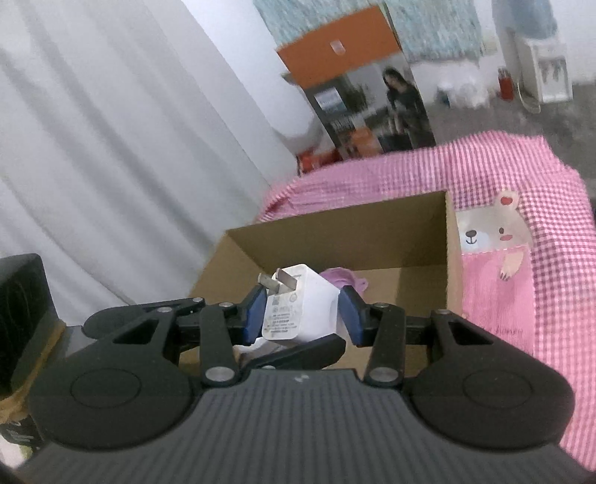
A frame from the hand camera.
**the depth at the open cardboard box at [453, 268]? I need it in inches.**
~7.8 inches.

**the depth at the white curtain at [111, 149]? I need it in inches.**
~38.3 inches.

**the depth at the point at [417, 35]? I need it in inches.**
~48.9 inches.

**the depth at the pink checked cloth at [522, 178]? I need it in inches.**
~12.2 inches.

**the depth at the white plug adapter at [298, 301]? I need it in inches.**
~5.1 inches.

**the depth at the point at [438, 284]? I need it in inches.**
~11.8 inches.

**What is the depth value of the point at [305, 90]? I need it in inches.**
~41.6 inches.

